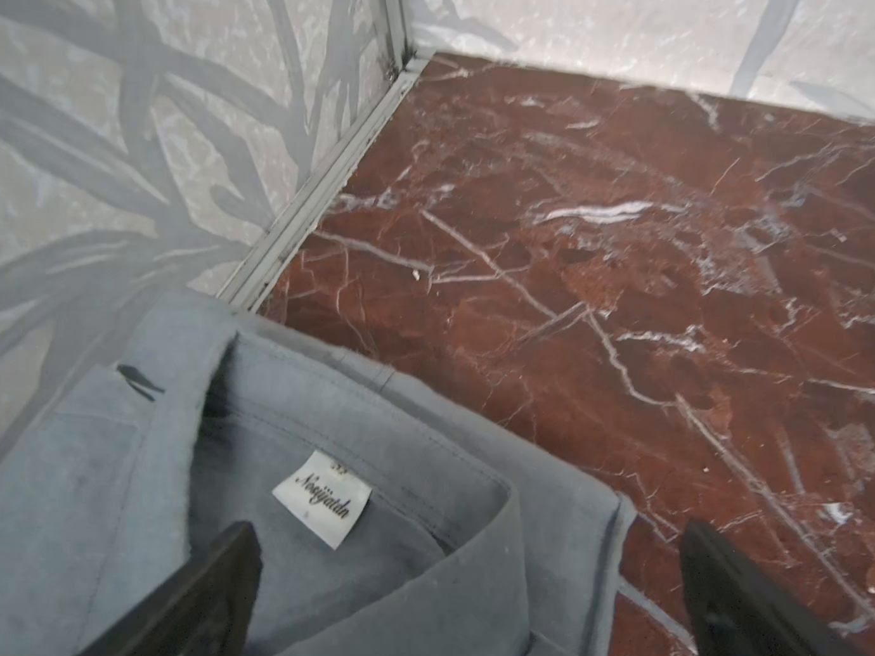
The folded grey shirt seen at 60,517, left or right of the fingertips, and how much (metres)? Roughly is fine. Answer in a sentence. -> To be in line with the folded grey shirt seen at 60,517, the fingertips should slide 0.16 m to the left.
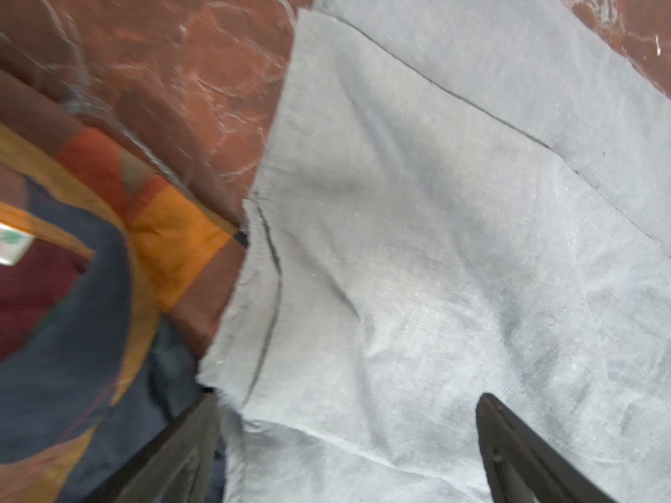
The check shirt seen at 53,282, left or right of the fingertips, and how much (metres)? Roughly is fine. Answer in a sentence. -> To be in line with the check shirt seen at 53,282, the fingertips should slide 0.12 m to the left.
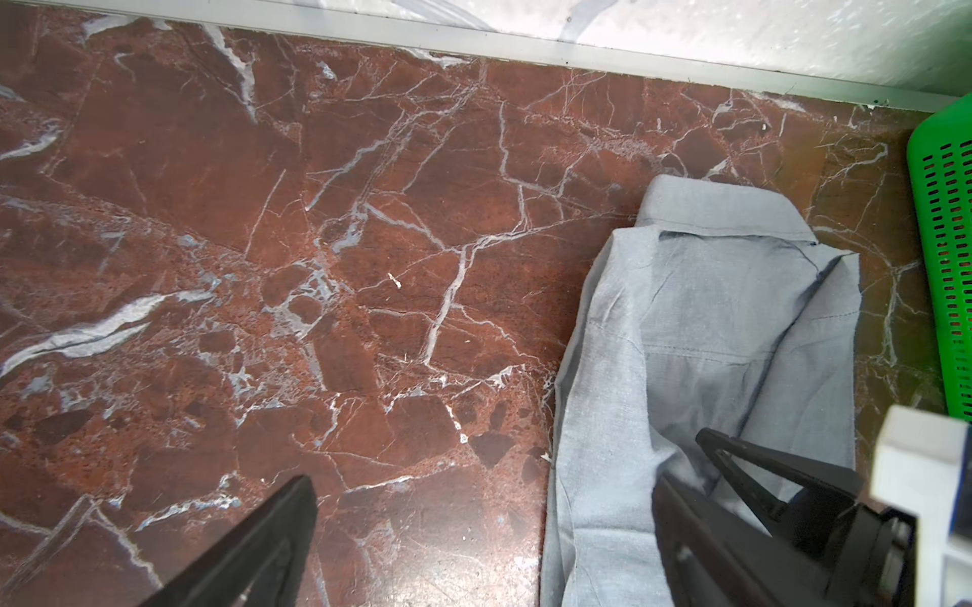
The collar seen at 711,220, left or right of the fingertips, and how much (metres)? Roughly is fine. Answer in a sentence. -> To be in line with the collar seen at 711,220, the fingertips should slide 0.17 m to the right.
